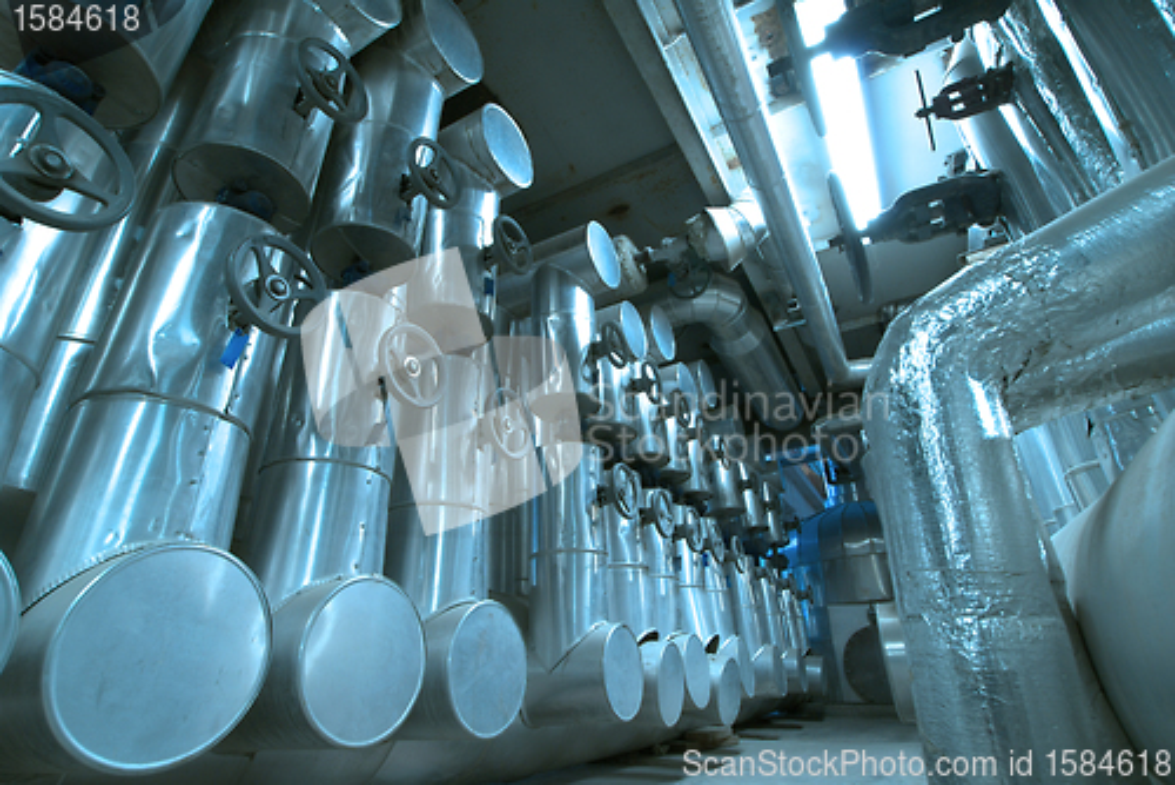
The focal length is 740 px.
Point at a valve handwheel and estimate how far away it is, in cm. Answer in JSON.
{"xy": [273, 285], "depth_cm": 191.8}
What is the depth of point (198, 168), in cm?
227.0
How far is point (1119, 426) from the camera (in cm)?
230.3
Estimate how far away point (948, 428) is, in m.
1.50
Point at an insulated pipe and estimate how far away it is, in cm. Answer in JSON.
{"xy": [325, 584], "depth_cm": 200.4}
